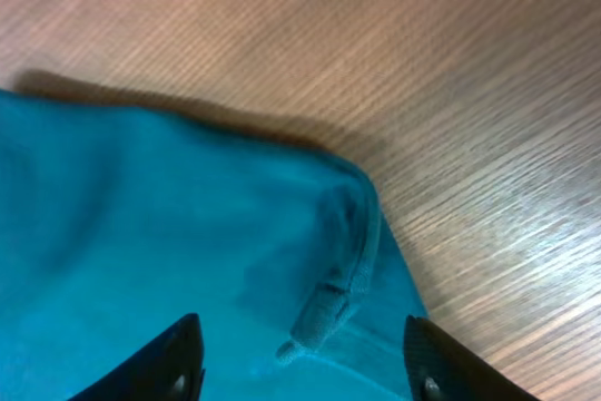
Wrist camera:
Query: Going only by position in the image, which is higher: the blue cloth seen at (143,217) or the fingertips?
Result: In the image, the blue cloth seen at (143,217) appears higher than the fingertips.
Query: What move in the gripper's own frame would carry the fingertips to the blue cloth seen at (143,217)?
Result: 7.2 cm left, 0.1 cm up and 6.4 cm forward in the gripper frame.
